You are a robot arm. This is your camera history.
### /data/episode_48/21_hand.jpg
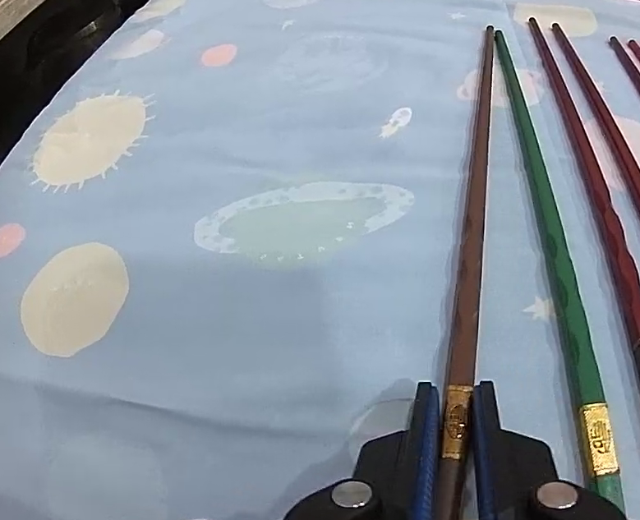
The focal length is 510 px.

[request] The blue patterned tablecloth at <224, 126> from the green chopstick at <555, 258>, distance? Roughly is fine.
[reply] Just about 6 inches.
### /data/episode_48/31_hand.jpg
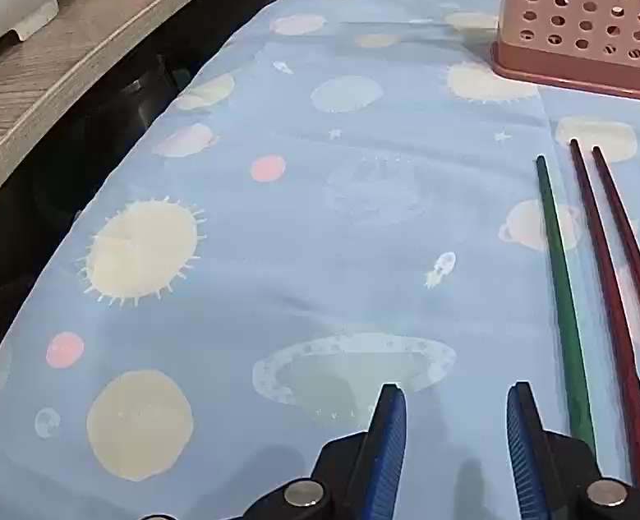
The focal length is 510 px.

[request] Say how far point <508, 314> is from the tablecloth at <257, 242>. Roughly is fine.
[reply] ~5 inches
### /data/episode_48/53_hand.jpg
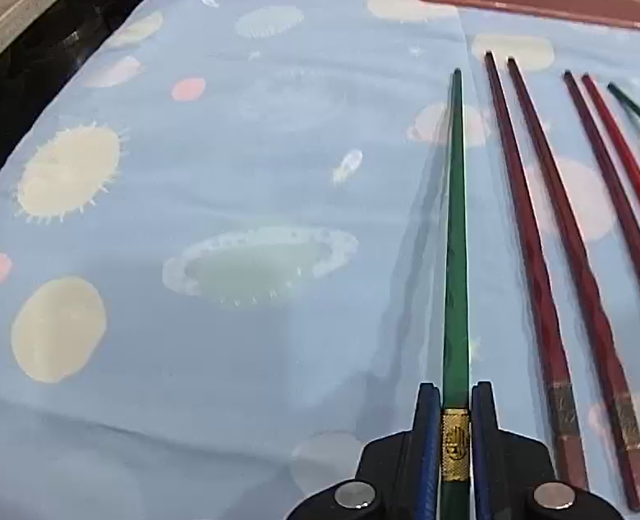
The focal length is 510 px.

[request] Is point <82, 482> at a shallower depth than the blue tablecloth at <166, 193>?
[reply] yep
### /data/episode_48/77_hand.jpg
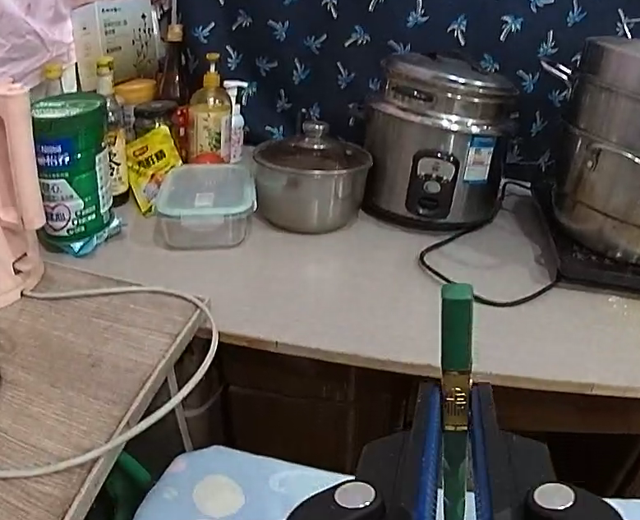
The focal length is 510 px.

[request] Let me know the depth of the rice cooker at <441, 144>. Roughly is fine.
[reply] 28 inches or so.
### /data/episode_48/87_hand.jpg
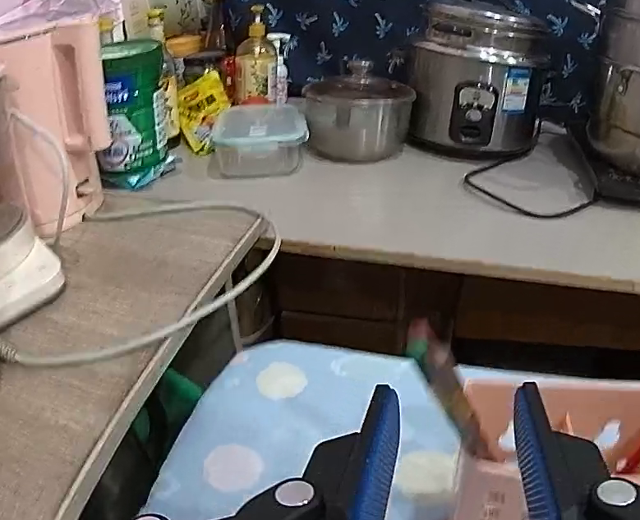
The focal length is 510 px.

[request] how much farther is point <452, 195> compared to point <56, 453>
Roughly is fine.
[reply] Approximately 16 inches.
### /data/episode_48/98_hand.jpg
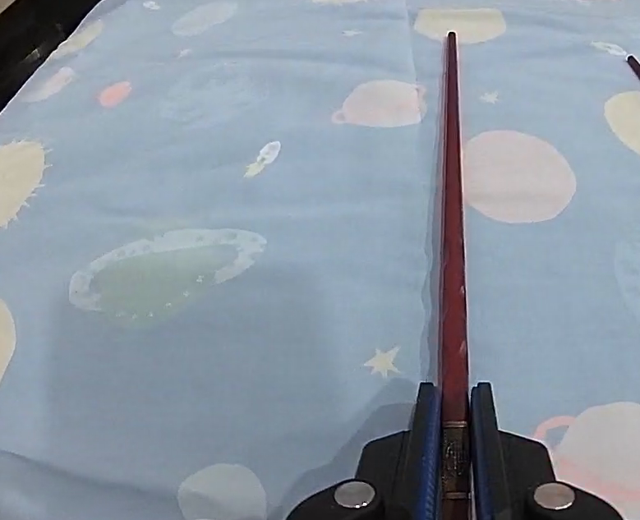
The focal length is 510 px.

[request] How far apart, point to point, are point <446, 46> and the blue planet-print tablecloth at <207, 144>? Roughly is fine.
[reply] 5 inches
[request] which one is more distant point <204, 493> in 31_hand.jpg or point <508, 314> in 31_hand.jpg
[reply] The farther one is point <508, 314> in 31_hand.jpg.
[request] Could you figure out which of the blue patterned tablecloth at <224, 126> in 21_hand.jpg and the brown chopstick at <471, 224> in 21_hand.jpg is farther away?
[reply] The blue patterned tablecloth is the farther one.
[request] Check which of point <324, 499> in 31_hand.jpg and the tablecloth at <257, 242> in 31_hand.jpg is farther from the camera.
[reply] It would be the tablecloth at <257, 242> in 31_hand.jpg.
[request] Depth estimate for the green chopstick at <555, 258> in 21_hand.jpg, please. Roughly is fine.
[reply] The depth is 6 inches.
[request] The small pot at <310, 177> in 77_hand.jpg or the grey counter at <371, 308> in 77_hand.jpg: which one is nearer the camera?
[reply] I'd say the grey counter.
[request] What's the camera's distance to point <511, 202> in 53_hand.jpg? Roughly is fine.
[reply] Roughly 8 inches.
